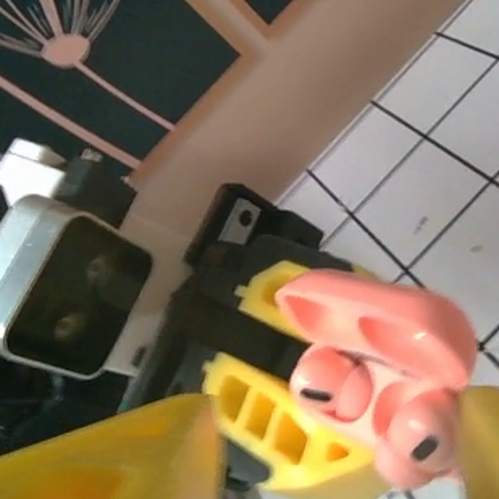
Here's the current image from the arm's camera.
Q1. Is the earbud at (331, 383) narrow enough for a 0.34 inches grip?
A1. No.

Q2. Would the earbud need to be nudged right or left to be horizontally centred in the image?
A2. Left.

